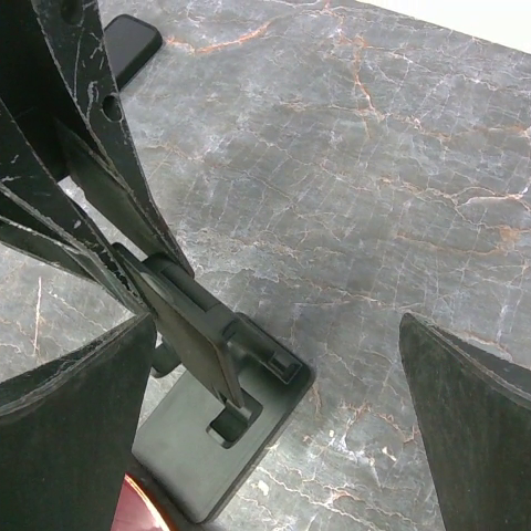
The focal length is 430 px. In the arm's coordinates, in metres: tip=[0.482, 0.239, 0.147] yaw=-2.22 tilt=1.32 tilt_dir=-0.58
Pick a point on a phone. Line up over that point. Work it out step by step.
Phone: at (133, 41)
Going straight down, the gripper lands at: (333, 390)
Gap right in the picture ≈ -0.183 m
Gap up in the picture ≈ 0.356 m
Picture right, in the arm's axes = (cos(yaw), sin(yaw)) = (cos(-2.22), sin(-2.22)) = (-0.605, -0.797)
Picture up, in the arm's axes = (-sin(yaw), cos(yaw)) = (0.797, -0.605)
Move = gap right × picture right + gap up × picture up = -0.183 × (-0.605, -0.797) + 0.356 × (0.797, -0.605) = (0.394, -0.070) m
New position = tip + move = (0.482, 0.239) + (0.394, -0.070) = (0.876, 0.169) m
Length of the move = √(0.394² + (-0.070)²) = 0.400 m
Lined up before moving (within 0.02 m)? 0.400 ≥ 0.02, so no
